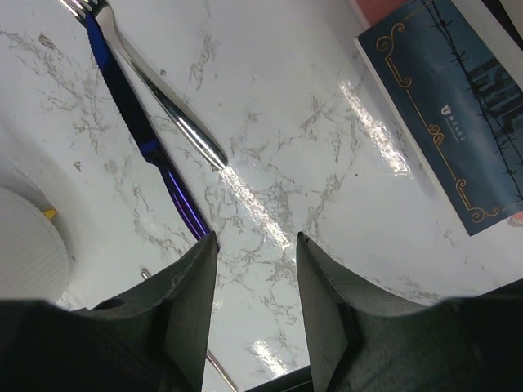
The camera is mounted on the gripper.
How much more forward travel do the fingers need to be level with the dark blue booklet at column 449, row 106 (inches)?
3.1 in
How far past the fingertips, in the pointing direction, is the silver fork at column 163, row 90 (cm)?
14.5 cm
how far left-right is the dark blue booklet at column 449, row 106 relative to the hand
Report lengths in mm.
113 mm to the right
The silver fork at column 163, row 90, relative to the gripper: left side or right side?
left
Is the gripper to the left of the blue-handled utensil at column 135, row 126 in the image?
no
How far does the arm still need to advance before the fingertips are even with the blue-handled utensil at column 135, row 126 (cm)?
13.3 cm
